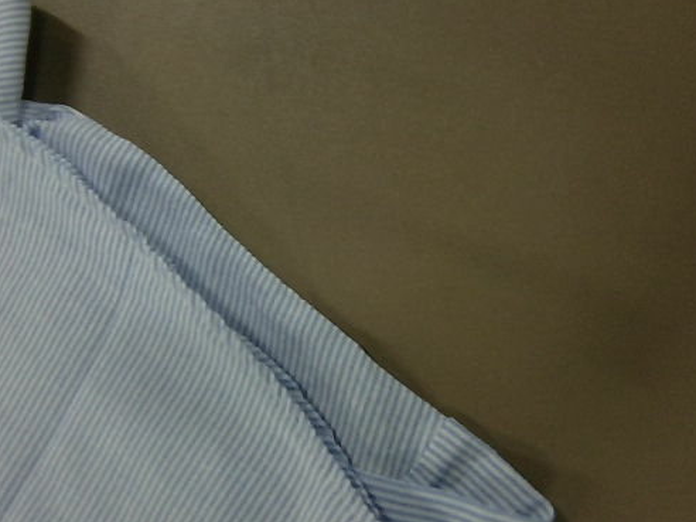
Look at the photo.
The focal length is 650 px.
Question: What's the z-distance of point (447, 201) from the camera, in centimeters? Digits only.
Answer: 19.6

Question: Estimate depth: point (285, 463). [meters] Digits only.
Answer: 0.192

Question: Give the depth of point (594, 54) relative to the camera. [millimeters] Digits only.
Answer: 187

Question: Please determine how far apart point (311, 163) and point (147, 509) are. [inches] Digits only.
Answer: 4.6

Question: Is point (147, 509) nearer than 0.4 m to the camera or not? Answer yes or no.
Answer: yes

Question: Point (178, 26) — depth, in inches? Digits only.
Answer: 8.8

